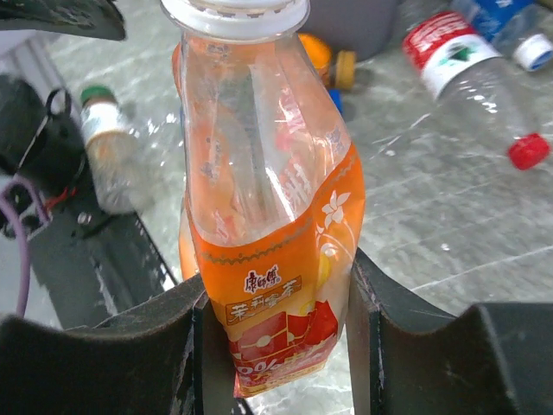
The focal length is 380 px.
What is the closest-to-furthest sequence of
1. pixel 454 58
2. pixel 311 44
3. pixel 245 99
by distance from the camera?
pixel 245 99 < pixel 454 58 < pixel 311 44

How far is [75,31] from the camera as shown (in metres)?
0.103

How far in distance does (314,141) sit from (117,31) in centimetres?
5.8

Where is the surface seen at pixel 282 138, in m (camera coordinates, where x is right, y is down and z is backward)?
(0.002, -0.016, -0.087)

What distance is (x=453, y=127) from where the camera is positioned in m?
0.373

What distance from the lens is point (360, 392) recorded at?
0.098 m

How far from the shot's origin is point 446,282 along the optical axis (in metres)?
0.318

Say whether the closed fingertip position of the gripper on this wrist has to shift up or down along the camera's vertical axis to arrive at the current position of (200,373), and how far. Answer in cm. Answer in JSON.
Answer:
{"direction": "down", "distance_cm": 1.9}

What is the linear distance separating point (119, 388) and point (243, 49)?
65 mm

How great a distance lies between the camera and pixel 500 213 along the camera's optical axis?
0.327m

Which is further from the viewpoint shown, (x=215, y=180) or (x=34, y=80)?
(x=34, y=80)

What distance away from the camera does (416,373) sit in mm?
50

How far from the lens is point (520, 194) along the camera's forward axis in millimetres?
329

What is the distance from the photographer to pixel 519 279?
11.87 inches

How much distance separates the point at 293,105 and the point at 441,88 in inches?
12.65

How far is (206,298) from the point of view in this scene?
9.3cm

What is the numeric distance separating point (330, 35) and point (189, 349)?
0.392 m

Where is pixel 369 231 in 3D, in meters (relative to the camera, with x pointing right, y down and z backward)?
(0.090, 0.023, -0.356)

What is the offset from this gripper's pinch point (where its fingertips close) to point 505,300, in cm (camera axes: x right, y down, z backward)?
(18.5, 6.1, -15.0)

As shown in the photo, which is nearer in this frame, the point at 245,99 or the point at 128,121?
the point at 245,99

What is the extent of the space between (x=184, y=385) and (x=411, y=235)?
30.3 centimetres

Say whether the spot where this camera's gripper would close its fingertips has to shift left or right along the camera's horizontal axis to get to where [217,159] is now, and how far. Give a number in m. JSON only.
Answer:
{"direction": "left", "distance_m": 0.021}

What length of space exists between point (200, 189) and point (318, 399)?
0.934 feet

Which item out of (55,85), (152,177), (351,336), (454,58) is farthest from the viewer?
(55,85)

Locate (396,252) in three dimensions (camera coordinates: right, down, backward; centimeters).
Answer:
(11.2, 4.1, -34.1)

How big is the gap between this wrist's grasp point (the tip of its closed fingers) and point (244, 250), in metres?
0.065
